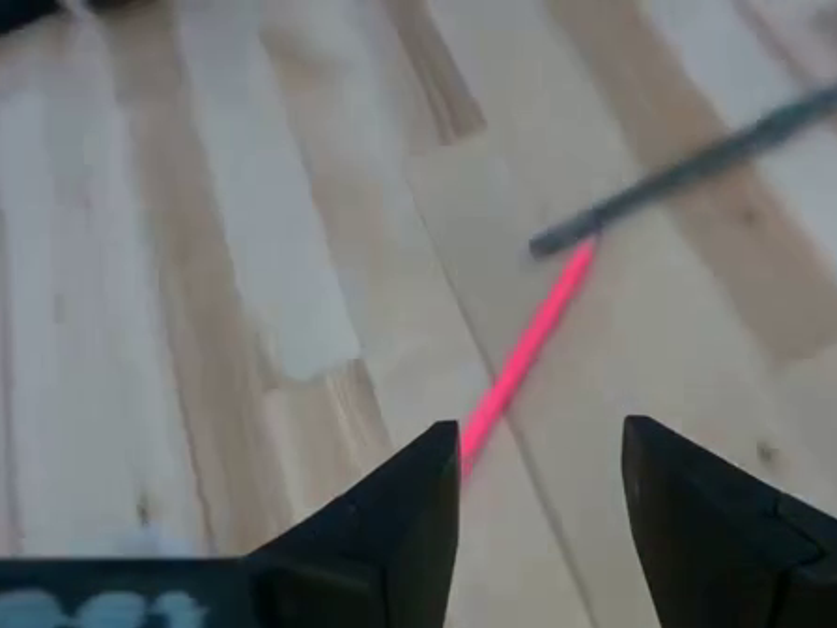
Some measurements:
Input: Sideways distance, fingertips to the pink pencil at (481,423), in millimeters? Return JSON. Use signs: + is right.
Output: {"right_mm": -15}
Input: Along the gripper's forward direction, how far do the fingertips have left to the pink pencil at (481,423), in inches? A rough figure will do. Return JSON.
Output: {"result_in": 4}
